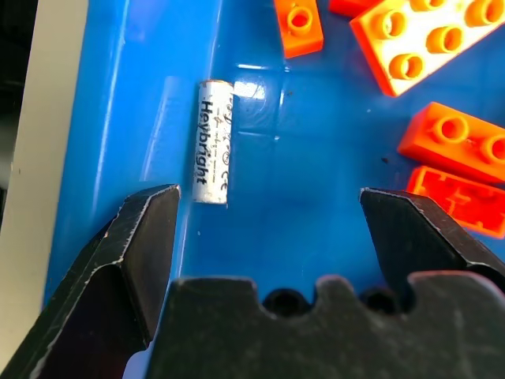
What does the battery @ <214, 142> measure lengthwise? No need to be exact.
Roughly 0.05 m.

Does a 0.029 m opening suffice to grasp the battery @ <214, 142> across its width? Write 1 for yes and 0 for no.
1

Looking at this photo, what's the depth of the battery @ <214, 142>? No need to be exact.
Roughly 0.13 m.

